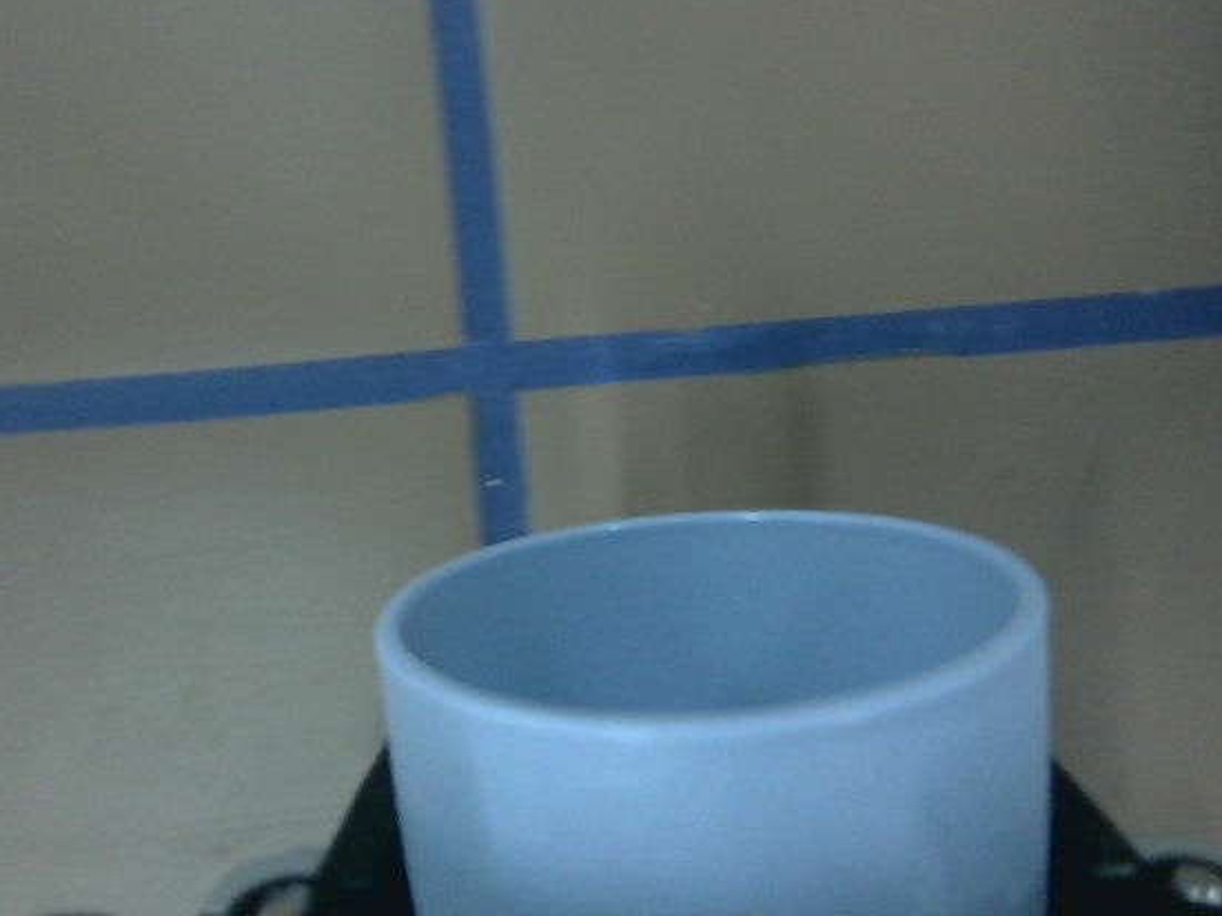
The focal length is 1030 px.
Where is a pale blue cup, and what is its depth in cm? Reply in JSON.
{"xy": [637, 759], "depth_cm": 9.9}
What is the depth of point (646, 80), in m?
0.205
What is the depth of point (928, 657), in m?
0.157
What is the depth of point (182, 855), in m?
0.207
